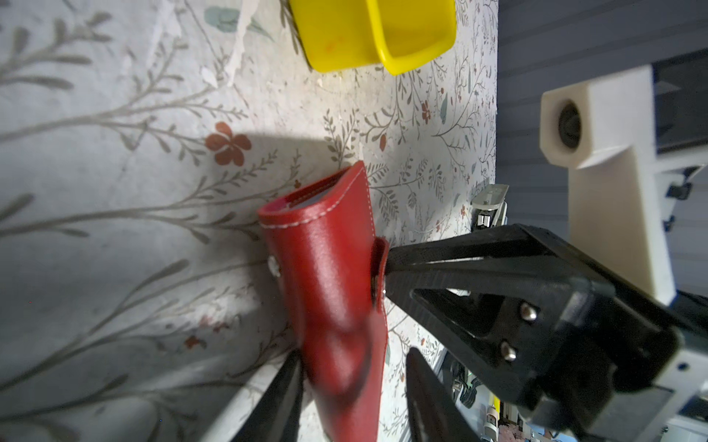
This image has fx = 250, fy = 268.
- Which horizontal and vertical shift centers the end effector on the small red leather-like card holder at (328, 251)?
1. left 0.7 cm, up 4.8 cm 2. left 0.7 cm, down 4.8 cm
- 1. left 0.7 cm, up 4.8 cm
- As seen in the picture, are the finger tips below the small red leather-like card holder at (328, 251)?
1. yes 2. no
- 1. yes
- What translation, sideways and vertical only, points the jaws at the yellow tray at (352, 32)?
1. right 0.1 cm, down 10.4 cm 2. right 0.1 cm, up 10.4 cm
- 2. right 0.1 cm, up 10.4 cm
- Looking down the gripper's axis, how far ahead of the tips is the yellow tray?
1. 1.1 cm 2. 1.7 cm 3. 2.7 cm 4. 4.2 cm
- 4. 4.2 cm
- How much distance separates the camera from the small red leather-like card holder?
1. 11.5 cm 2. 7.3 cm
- 2. 7.3 cm
